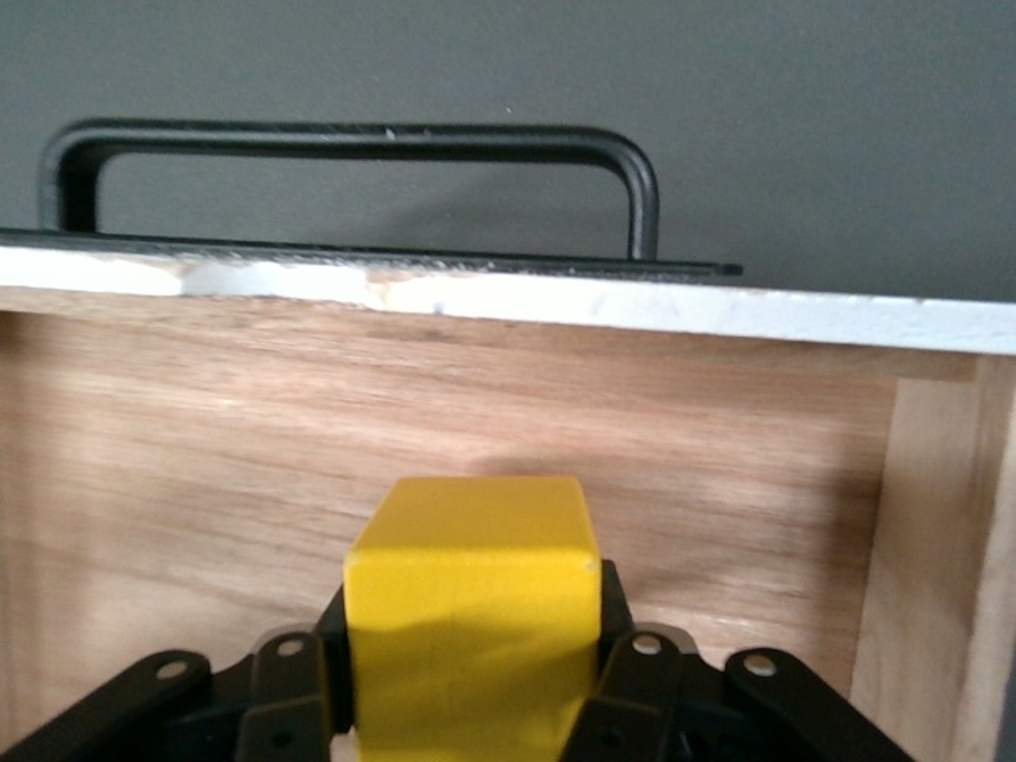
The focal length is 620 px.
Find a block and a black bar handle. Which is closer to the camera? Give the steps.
Block: at (470, 575), depth ≈ 11.7 cm
Black bar handle: at (80, 151), depth ≈ 16.0 cm
Compare the depths: 11.7 < 16.0
Closer: block
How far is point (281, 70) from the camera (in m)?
0.279
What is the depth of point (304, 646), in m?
0.119
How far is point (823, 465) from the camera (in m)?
0.185
